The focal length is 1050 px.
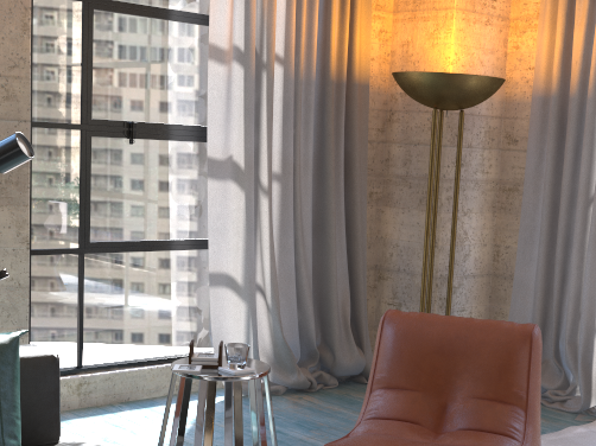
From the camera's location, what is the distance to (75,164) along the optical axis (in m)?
5.44

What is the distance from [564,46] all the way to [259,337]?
95.2 inches

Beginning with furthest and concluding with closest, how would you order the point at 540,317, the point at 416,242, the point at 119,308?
the point at 416,242 → the point at 540,317 → the point at 119,308

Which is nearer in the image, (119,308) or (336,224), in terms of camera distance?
(119,308)

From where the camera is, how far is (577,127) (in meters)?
5.96

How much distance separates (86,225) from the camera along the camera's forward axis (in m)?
5.50

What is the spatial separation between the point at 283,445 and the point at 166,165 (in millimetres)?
1711

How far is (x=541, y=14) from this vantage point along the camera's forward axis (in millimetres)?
6234

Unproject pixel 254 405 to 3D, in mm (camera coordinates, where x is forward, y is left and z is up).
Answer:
(4022, 166, -698)

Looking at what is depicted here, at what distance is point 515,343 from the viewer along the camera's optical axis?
4.10 meters

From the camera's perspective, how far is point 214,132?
5729 millimetres

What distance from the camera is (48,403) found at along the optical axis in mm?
3612

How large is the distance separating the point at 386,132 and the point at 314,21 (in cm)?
97

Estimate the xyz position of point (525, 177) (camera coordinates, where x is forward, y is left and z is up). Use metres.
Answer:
(6.31, -1.37, 0.28)

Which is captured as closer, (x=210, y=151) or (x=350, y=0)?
(x=210, y=151)

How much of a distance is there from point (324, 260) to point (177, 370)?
2514 millimetres

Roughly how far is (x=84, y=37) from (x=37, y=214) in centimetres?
91

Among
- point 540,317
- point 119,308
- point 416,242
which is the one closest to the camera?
point 119,308

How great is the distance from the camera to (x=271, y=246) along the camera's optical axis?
585cm

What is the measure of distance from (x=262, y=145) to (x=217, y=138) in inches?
10.0

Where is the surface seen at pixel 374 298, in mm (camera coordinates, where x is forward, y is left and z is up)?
(6792, -496, -488)

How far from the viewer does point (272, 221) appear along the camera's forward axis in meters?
5.96
